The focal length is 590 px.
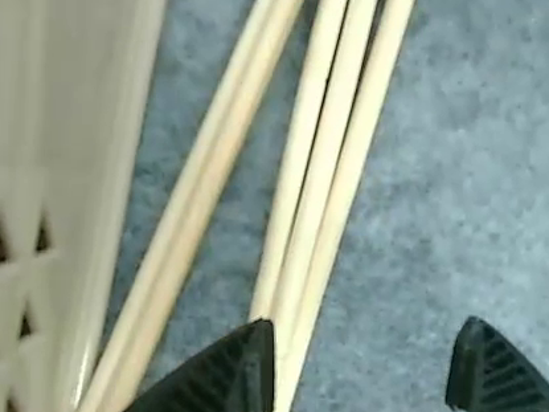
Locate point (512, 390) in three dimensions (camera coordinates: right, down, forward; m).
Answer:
(0.040, 0.031, 0.098)

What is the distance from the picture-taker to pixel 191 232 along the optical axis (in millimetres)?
140

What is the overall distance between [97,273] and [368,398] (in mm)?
70

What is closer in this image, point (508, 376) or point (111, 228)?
point (508, 376)

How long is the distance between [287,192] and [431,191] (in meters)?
0.034

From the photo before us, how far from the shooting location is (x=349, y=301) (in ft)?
0.459

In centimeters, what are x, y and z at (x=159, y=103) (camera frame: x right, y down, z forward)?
(-2.7, -2.4, 14.2)

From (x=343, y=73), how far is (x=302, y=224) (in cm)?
3.6

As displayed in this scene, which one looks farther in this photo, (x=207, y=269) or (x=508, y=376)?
(x=207, y=269)

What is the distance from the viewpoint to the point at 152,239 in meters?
0.142

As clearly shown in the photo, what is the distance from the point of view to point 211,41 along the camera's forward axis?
141 millimetres

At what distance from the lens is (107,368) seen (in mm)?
141

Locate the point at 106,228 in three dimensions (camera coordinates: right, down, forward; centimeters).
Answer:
(-3.9, 0.5, 14.1)

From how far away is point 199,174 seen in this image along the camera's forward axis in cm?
14.0

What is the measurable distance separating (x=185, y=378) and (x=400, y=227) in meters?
0.061

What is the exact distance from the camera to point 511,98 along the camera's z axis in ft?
0.449

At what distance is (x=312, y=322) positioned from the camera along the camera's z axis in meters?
0.140

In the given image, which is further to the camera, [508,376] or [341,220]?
[341,220]

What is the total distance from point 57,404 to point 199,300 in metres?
0.039

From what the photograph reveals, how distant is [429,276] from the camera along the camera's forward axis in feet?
0.455

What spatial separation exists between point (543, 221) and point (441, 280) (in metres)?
0.028
